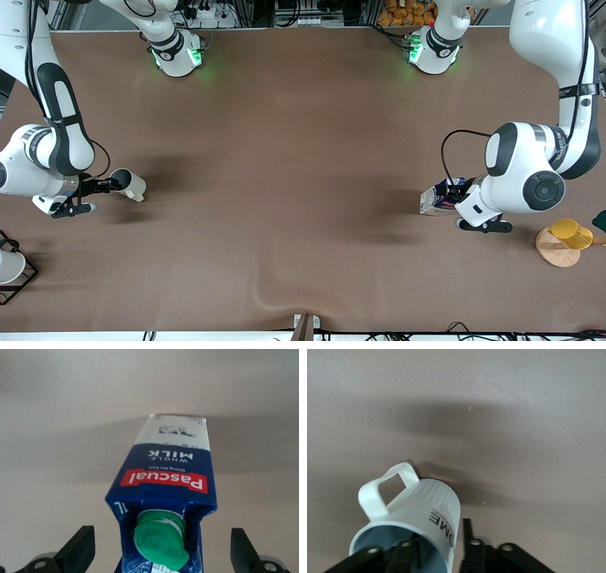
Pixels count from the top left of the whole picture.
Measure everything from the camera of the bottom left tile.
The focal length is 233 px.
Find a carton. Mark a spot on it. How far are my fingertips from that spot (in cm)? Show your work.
Where the fingertips would meet: at (163, 540), depth: about 16.4 cm
Carton: at (169, 468), depth: about 16.0 cm
Forward = object depth - fingertip depth = 16.0 - 16.4 = -0.4 cm
Right of the fingertips: about 0.5 cm
Down from the fingertips: about -5.1 cm
Distance = sqrt(forward^2 + right^2 + down^2) = sqrt((-0.4)^2 + 0.5^2 + (-5.1)^2) = 5.1 cm
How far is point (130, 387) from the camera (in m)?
0.29
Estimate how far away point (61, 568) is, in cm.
11.1
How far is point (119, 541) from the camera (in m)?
0.40
